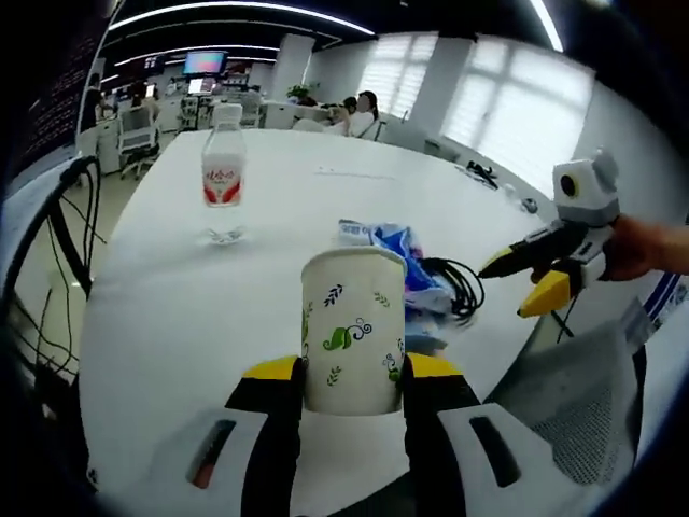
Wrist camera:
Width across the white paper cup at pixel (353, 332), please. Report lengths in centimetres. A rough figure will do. 5 centimetres
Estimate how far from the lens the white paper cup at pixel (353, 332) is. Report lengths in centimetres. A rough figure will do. 10 centimetres
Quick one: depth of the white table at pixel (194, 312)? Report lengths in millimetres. 188 millimetres
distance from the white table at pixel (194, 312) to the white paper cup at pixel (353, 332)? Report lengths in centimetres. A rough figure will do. 19 centimetres
